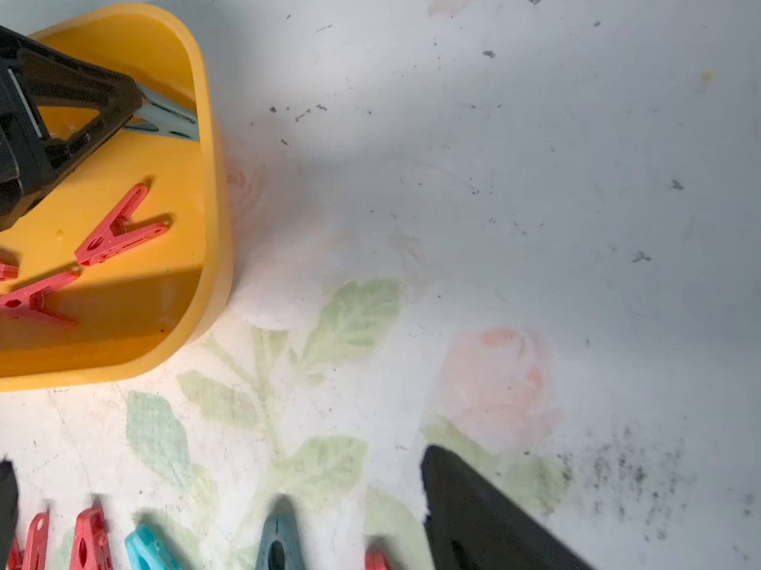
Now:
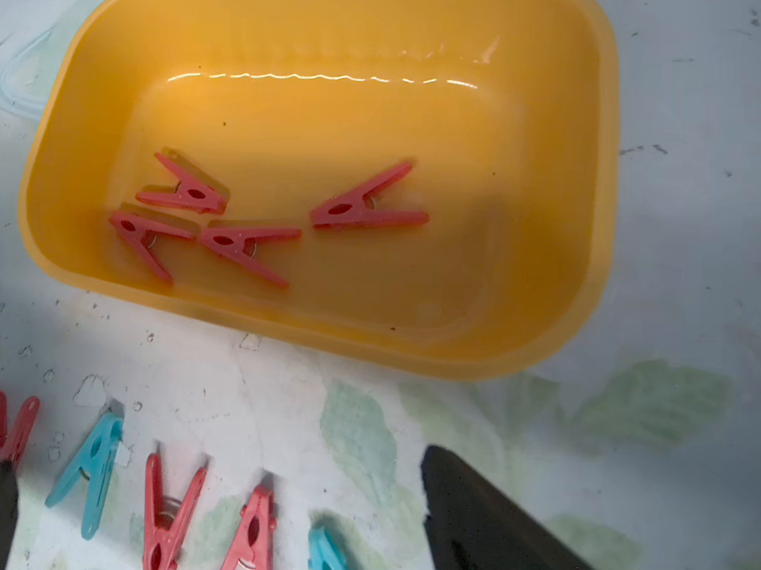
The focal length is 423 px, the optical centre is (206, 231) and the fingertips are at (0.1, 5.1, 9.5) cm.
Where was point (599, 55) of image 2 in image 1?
[191, 69]
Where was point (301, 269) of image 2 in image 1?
[83, 304]
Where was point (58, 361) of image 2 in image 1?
out of view
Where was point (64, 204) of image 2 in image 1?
out of view
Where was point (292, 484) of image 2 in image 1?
[115, 497]
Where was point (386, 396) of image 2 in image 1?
[170, 391]
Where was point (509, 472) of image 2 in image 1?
[267, 419]
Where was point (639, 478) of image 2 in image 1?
[355, 386]
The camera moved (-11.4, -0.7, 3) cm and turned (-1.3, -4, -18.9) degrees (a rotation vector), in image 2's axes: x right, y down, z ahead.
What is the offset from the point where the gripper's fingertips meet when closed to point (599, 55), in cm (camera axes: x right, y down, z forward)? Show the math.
Same point in image 1: (191, 69)
Lens distortion: small
With the camera's turn undone = (191, 69) rotated by (1.3, 4, 18.9) degrees = (276, 66)
Shift in x = 276 − 599 = -323 px
Pixels from centre = 276 − 206 = 70 px
Depth = (focal length × move right − pixels from centre × move ahead) ÷ shift = (423 × (-11.4) − 70 × 3) ÷ (-323) = (-4822.2 − 210) ÷ (-323) = -5032.2 ÷ (-323) = 15.6 cm
Right of the camera ≈ 14.5 cm
Down from the camera ≈ -6.1 cm
From the fingertips = (right, down, depth) − fingertips = (14.5, -6.1, 15.6) − (0.1, 5.1, 9.5) = (14.4, -11.2, 6.1) cm
Between the fingers? no
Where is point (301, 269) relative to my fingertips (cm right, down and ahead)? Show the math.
Same point in image 1: (83, 304)
Lens distortion: small
With the camera's turn undone = (83, 304) rotated by (1.3, 4, 18.9) degrees = (99, 255)
Shift in x = 99 − 301 = -202 px
Pixels from centre = 99 − 206 = -107 px
Depth = (focal length × move right − pixels from centre × move ahead) ÷ shift = (423 × (-11.4) − (-107) × 3) ÷ (-202) = (-4822.2 − (-321)) ÷ (-202) = -4501.2 ÷ (-202) = 22.3 cm
Right of the camera = (x − centre x) × depth ÷ focal length = (301 − 206) × 22.3 ÷ 423 = 5.0 cm
Down from the camera = (y − centre y) × depth ÷ focal length = (269 − 231) × 22.3 ÷ 423 = 2.0 cm
From the fingertips = (right, down, depth) − fingertips = (5.0, 2.0, 22.3) − (0.1, 5.1, 9.5) = (4.9, -3.1, 12.8) cm
Between the fingers? no
